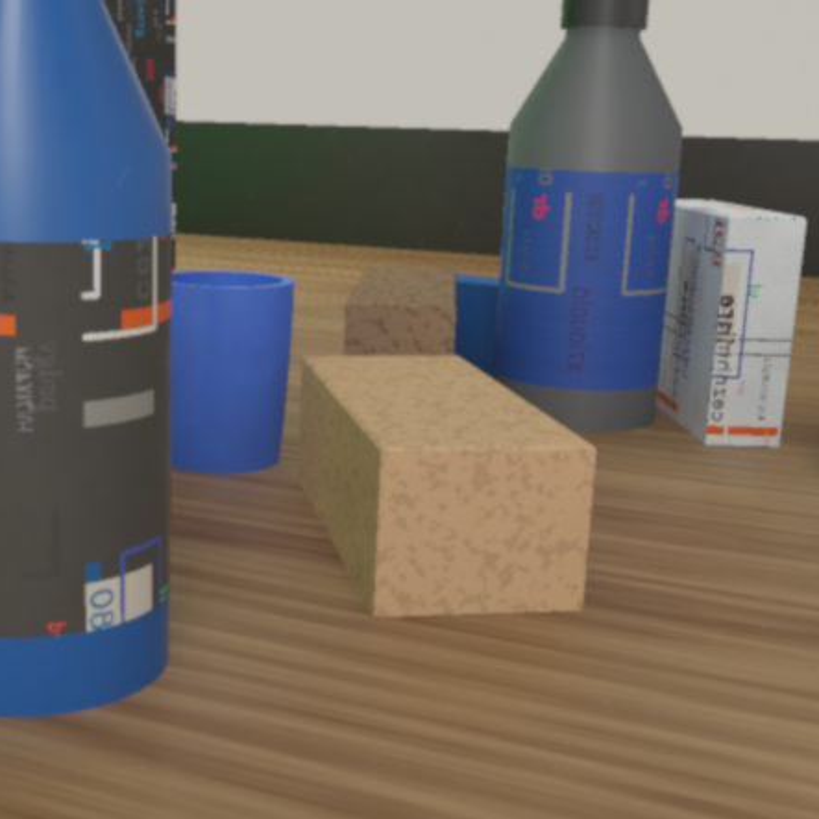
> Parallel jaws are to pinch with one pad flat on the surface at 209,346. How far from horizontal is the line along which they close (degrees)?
3
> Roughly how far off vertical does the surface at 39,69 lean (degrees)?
25
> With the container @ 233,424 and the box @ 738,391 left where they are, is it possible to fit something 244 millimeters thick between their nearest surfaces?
no
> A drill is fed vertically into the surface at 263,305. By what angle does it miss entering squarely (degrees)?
89
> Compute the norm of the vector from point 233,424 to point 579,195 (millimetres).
149
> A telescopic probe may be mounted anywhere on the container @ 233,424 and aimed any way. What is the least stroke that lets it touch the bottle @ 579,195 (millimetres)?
99
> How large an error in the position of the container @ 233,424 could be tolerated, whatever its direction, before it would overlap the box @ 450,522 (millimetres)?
14
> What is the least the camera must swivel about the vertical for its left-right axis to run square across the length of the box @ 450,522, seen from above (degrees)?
14
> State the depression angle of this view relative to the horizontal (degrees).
12
